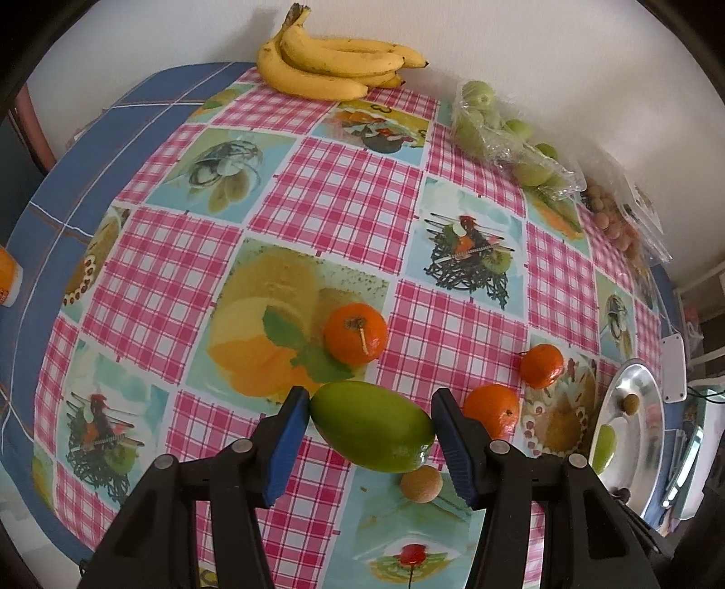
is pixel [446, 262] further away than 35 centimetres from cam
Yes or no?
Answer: no
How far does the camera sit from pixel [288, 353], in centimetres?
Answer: ~17.0 centimetres
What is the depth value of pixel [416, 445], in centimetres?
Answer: ~10.2 centimetres
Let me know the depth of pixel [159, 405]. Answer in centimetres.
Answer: ~14.0 centimetres
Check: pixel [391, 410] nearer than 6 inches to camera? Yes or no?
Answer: yes
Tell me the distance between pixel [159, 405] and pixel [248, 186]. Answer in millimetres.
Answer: ~183 millimetres
